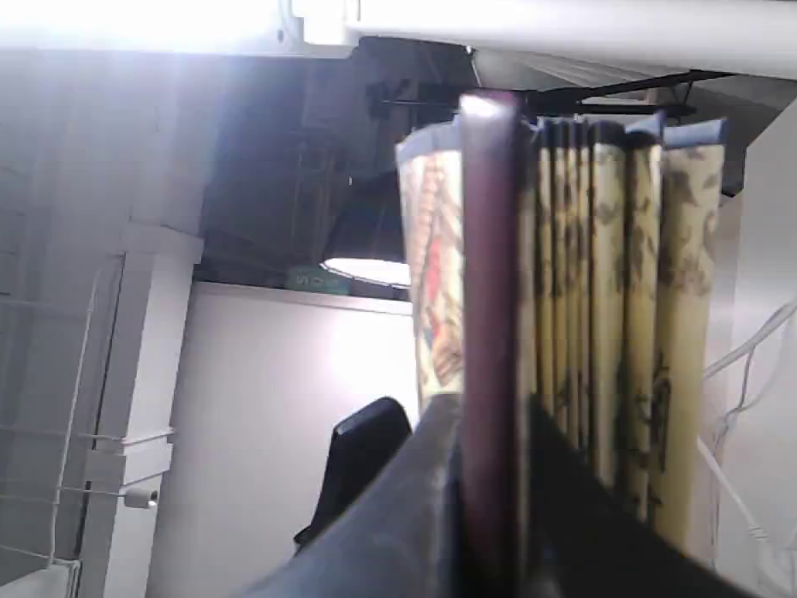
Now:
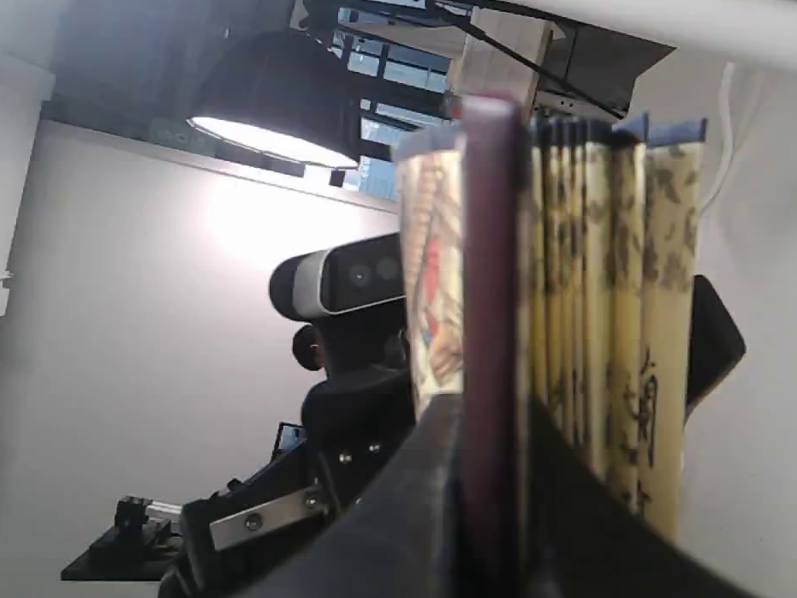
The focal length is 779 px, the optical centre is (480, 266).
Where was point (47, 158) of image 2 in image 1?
[200, 316]
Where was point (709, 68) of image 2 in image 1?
out of view
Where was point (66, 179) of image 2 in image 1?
[217, 333]
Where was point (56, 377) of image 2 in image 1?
[218, 525]
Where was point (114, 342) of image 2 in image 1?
[268, 485]
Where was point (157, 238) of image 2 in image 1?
[301, 379]
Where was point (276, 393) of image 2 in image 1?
hidden
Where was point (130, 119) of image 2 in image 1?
[270, 271]
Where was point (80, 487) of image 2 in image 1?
out of view
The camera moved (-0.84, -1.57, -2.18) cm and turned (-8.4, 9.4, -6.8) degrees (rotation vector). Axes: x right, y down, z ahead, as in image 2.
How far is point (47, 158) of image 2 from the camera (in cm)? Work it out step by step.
Match in image 1: (200, 316)
Lens distortion: small
Without the rotation = (200, 316) rotated by (8.4, -9.4, 6.8) degrees = (46, 157)
Shift in x = 46 - 47 = -1 px, too small to triangulate
Depth ~ 500.5 cm
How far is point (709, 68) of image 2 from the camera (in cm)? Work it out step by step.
Match in image 1: out of view, so can't triangulate
Depth ~ 72.6 cm
